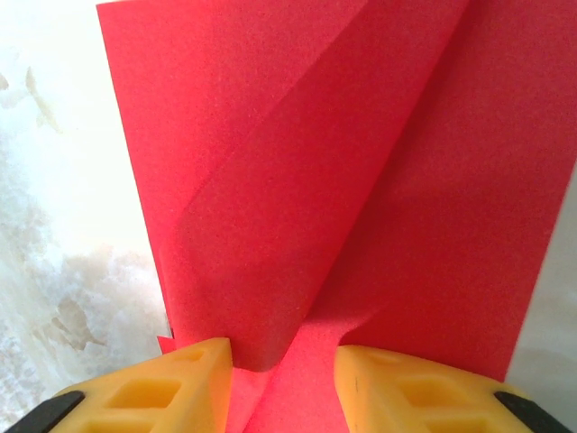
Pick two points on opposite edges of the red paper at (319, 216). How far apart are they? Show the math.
Real span ≈ 10.0 cm
Endpoints: (145, 216), (555, 216)
Span in the image = 555 - 145 = 410 px
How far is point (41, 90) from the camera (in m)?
0.112
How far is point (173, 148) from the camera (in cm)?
9.3
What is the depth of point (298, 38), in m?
0.067
